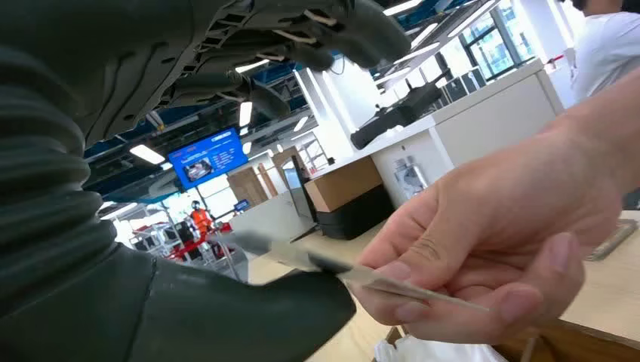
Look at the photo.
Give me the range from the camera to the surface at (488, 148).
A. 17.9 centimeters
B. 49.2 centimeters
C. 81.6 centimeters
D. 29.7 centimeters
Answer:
B
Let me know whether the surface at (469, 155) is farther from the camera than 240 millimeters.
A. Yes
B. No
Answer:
A
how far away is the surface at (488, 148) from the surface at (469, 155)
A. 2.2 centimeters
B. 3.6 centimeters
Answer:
B
